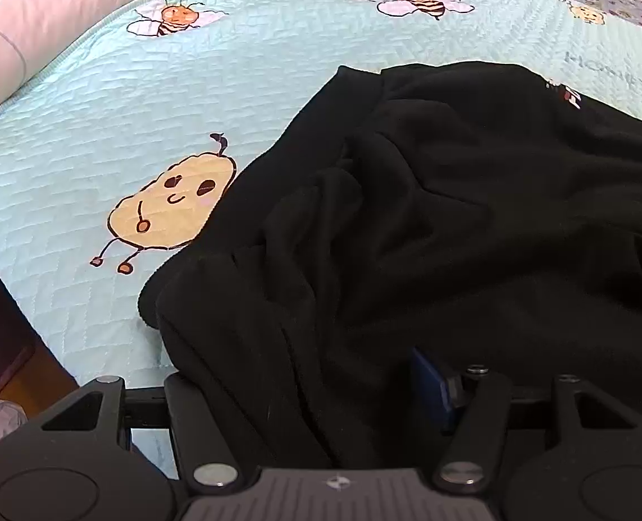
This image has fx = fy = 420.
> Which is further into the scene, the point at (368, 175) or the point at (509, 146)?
The point at (509, 146).
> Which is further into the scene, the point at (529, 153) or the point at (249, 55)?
The point at (249, 55).
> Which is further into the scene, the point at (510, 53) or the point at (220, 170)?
The point at (510, 53).
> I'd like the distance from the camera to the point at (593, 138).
25.6 centimeters.
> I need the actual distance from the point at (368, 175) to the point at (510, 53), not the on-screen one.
33.4 centimeters.
